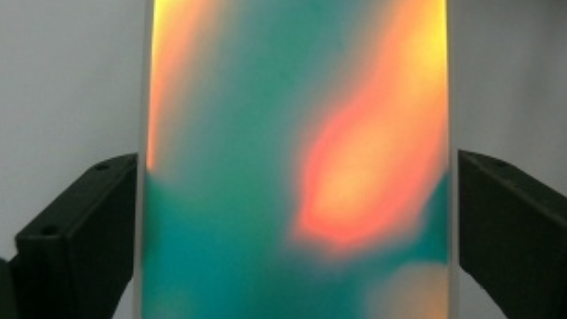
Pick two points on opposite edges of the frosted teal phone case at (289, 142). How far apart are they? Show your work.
Real size ≈ 6.4 cm
Endpoints: (145, 142), (447, 142)
Apparent size = 447 − 145 = 302 px
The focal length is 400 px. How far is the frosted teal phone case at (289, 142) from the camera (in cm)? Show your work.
Depth = focal length × real size / apparent size = 400 × 6.4 / 302 = 8.5 cm
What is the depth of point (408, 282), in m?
0.08
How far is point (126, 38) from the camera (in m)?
0.24
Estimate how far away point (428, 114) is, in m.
0.09
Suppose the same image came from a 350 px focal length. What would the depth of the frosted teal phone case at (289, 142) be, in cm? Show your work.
Depth = focal length × real size / apparent size = 350 × 6.4 / 302 = 7.4 cm
